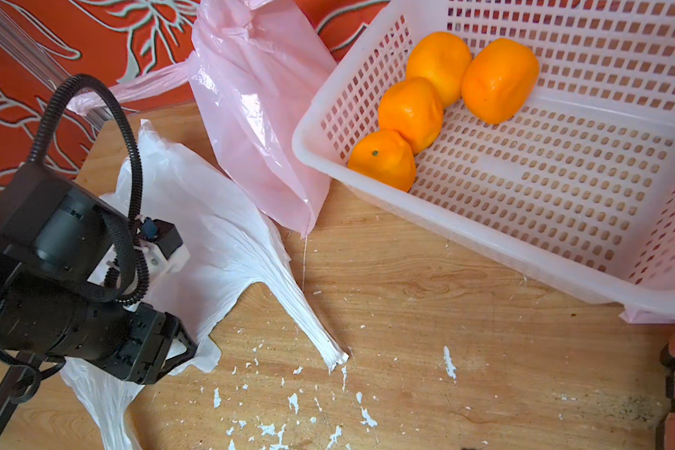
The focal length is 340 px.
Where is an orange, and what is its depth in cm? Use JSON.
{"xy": [502, 70], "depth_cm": 34.1}
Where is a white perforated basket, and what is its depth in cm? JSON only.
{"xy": [626, 192], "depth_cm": 32.2}
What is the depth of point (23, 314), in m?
0.223
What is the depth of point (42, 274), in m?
0.224
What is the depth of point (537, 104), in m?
0.388
